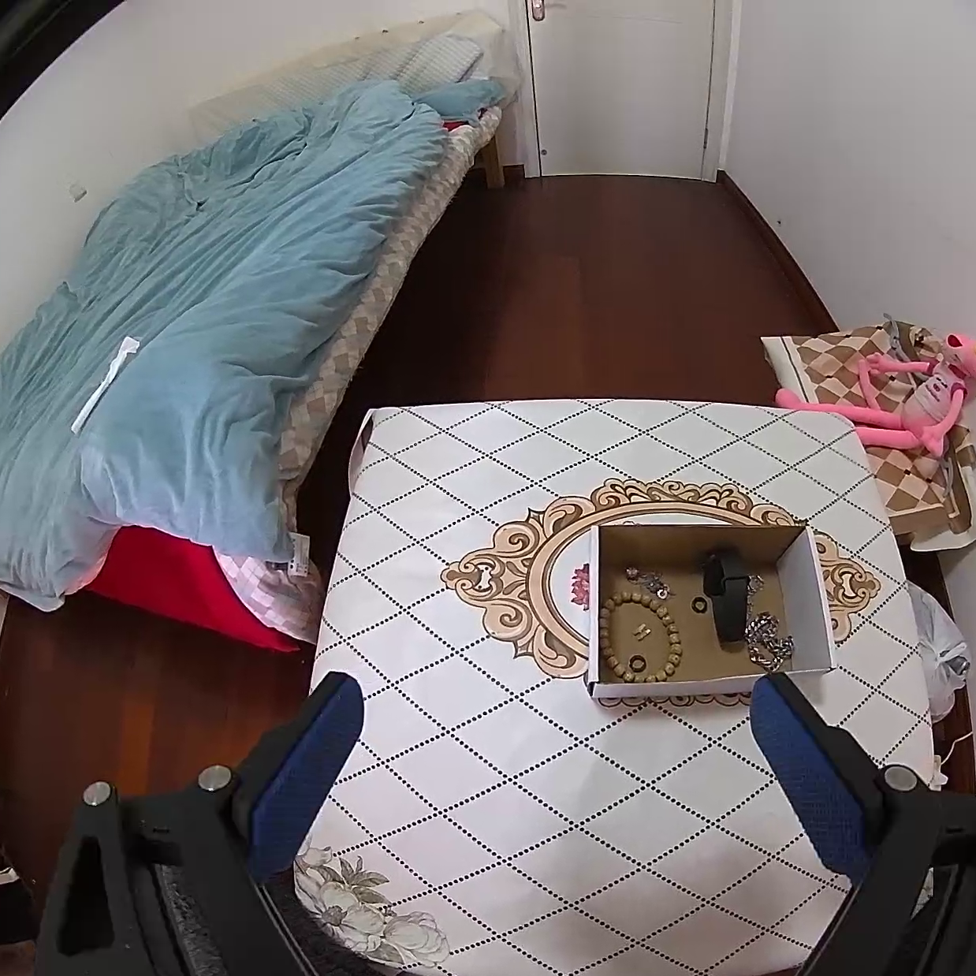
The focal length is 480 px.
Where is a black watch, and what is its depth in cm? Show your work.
Position in the image: (727, 578)
Endpoints: (722, 643), (727, 547)
Size in pixels = √((727 − 722)² + (643 − 547)²) = 96 px
Actual size ≈ 7.9 cm
Depth = focal length × actual size / size in pixels = 480 × 7.9 / 96 = 39.5 cm
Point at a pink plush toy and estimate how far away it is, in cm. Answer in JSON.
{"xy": [933, 400], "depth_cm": 66.1}
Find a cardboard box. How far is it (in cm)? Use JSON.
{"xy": [669, 549], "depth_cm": 39.5}
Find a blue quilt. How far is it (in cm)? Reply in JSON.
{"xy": [232, 258], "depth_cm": 58.3}
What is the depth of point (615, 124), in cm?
163.1
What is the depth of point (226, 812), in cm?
5.8
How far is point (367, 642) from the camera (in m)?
0.404
